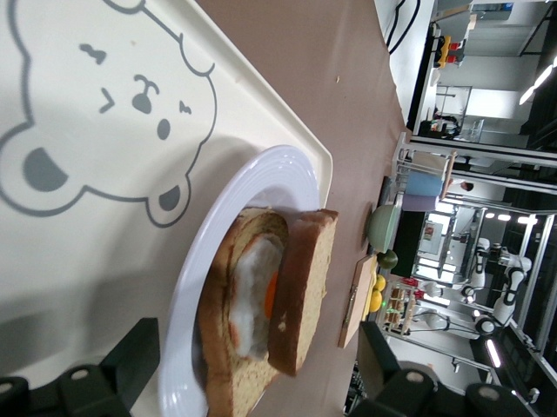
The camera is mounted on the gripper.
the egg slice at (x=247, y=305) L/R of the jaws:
left
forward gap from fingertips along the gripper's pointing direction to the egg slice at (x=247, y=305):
2.1 in
